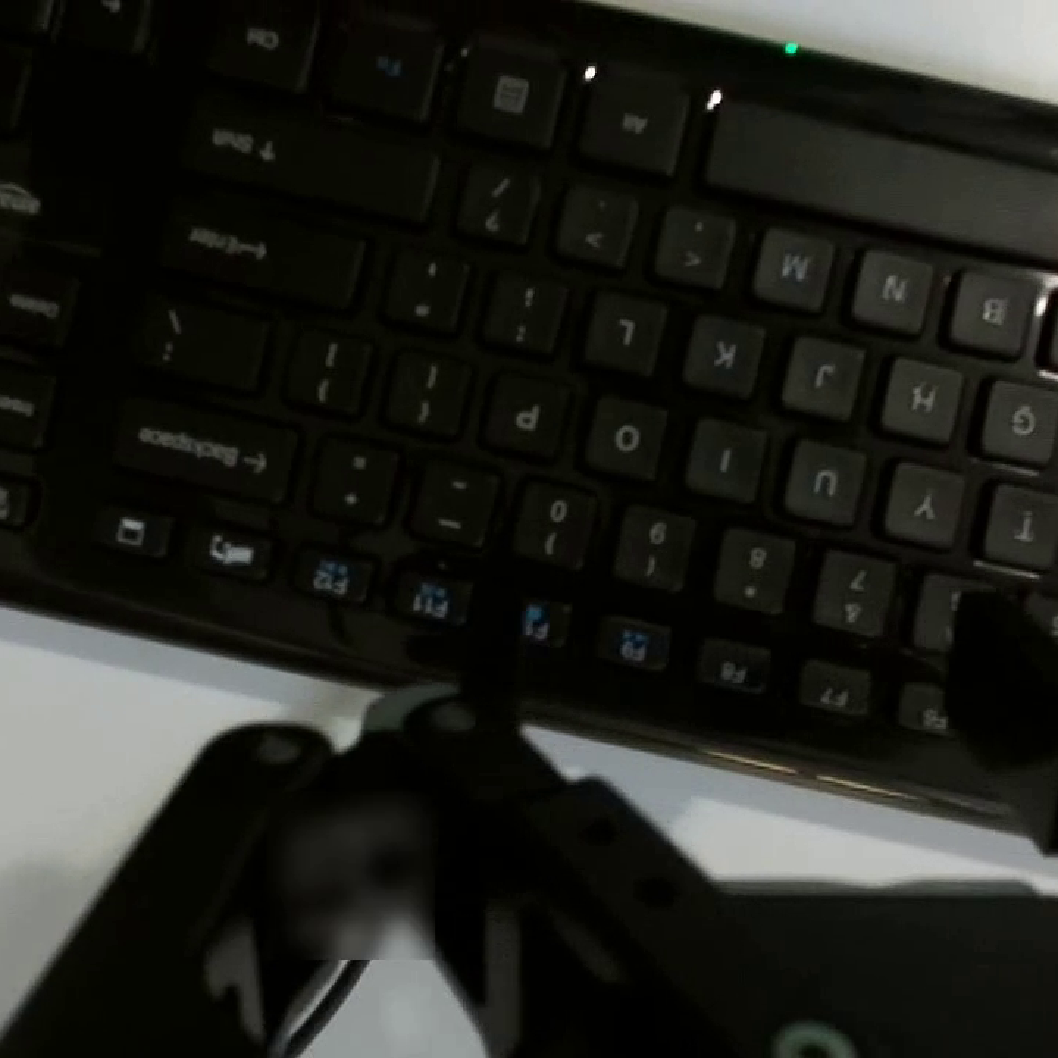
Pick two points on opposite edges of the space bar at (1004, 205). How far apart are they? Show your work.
Real span ≈ 1.7 cm
Endpoints: (994, 251), (1014, 164)
Span in the image = √((1014 - 994)² + (251 - 164)²) = 89 px
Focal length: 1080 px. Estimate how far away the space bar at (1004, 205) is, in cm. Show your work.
Distance from the camera = focal length · real span / span in the image = 1080 · 1.7 / 89 = 20.6 cm
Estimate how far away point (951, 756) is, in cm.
19.9
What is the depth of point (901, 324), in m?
0.200
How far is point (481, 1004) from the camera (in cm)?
10.7
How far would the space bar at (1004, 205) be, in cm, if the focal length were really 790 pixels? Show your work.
Distance from the camera = focal length · real span / span in the image = 790 · 1.7 / 89 = 15.1 cm
